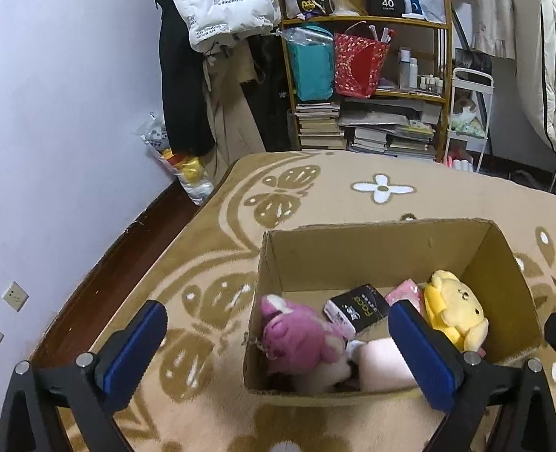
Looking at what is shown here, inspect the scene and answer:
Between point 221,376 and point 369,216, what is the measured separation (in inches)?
12.06

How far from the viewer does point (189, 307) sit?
0.333 metres

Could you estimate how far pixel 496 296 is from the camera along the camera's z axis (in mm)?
196

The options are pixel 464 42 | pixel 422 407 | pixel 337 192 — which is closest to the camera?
pixel 422 407

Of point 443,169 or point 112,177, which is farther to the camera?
point 112,177

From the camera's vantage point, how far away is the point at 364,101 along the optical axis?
3.336 feet

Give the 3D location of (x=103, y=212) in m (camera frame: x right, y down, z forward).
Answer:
(-0.734, -0.055, 0.932)

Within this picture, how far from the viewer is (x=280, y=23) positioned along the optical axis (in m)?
0.821

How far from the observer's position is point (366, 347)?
0.207 m

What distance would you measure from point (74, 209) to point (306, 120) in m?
1.037

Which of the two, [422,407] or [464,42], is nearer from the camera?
[422,407]

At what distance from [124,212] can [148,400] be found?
39.64 inches

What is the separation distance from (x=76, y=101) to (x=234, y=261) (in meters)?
0.916

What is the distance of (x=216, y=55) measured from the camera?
843mm

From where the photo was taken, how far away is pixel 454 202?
1.281 feet

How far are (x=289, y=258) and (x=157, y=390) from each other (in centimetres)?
22.6

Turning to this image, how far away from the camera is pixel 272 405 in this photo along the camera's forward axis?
219 millimetres

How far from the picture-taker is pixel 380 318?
24.4 centimetres

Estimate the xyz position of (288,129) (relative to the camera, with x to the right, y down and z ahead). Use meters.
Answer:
(0.050, -0.454, 1.181)

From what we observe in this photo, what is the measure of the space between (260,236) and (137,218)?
947 millimetres

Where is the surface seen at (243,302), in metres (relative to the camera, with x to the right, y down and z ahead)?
(-0.044, 0.098, 0.325)

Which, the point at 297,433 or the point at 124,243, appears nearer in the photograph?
the point at 297,433

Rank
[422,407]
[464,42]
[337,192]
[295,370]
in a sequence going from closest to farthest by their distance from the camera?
[295,370], [422,407], [337,192], [464,42]
